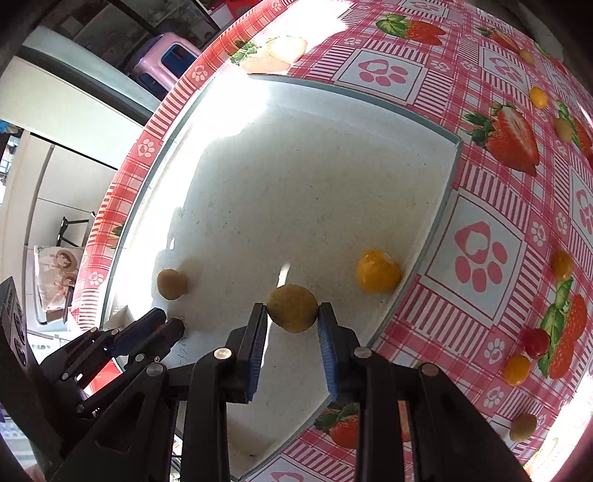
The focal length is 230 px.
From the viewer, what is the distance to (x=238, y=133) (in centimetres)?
17.6

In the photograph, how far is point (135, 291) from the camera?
7.77 inches

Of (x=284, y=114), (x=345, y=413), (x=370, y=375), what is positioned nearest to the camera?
(x=370, y=375)

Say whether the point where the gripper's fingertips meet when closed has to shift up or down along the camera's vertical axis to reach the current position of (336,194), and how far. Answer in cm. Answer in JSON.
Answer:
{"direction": "up", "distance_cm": 7.5}

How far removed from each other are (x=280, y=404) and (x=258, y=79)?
0.822ft

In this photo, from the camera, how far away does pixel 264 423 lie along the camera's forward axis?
140mm

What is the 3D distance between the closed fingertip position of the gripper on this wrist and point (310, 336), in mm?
22

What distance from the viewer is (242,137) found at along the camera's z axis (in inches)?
6.86

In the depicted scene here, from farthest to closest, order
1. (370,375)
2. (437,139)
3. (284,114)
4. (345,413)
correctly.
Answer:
(284,114)
(345,413)
(437,139)
(370,375)

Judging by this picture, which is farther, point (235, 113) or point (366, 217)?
point (235, 113)

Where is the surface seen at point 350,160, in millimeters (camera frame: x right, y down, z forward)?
(41, -64, 144)

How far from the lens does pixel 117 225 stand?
0.184 metres

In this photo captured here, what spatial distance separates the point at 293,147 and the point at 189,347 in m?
0.181

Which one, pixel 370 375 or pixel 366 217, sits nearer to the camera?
pixel 370 375

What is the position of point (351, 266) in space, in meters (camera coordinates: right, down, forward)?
(0.037, 0.008, 0.135)

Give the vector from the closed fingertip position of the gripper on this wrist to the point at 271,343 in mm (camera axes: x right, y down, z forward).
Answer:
(-14, 24, 16)

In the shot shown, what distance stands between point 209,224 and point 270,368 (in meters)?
0.118

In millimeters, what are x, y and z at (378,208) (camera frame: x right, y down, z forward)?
(55, -28, 134)

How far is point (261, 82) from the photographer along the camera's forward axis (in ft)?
0.479

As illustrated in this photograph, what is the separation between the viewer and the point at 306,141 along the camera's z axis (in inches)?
6.12

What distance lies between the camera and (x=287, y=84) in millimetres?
138

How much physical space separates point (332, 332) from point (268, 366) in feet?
0.252

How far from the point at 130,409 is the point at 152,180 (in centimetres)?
17.8

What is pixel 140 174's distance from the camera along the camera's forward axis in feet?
0.593

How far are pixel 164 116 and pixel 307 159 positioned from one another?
0.489 ft

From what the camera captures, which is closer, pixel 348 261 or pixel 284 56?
pixel 348 261

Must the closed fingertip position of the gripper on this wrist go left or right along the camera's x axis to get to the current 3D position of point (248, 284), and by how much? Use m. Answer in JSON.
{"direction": "left", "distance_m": 0.030}
